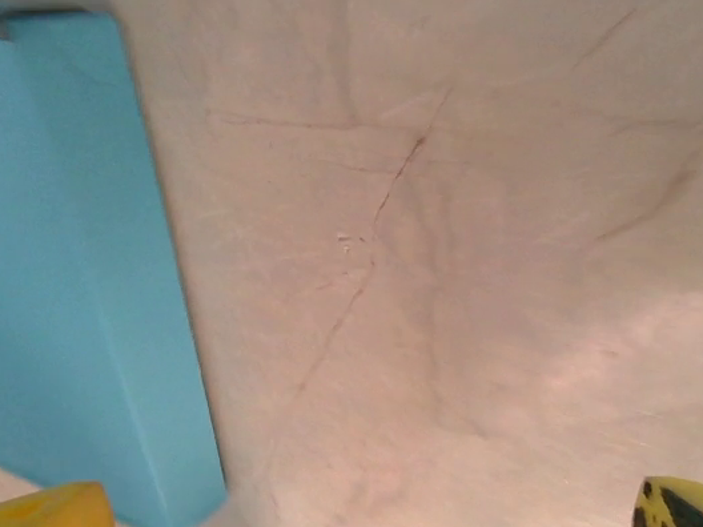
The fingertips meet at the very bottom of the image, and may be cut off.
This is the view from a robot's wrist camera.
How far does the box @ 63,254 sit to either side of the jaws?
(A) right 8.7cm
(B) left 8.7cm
(B) left 8.7cm

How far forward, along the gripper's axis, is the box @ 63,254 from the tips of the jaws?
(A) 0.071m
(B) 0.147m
(A) 0.071m

